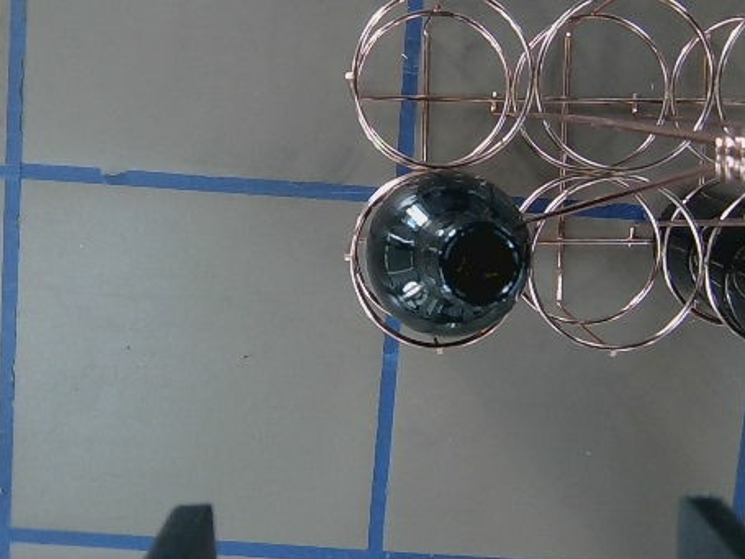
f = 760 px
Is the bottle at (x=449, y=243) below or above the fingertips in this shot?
Above
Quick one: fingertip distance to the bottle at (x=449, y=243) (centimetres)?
Roughly 8.8cm
